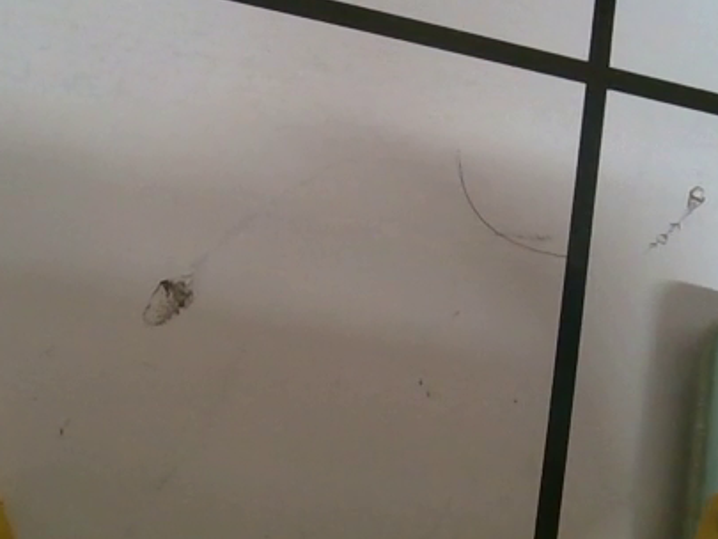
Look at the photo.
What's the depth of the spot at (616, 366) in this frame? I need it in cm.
11.5
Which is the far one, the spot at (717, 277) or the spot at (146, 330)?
spot at (717, 277)
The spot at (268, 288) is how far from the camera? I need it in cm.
10.4
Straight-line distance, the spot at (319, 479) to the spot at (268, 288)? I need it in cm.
2.9
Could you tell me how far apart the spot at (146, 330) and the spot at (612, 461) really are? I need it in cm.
7.5
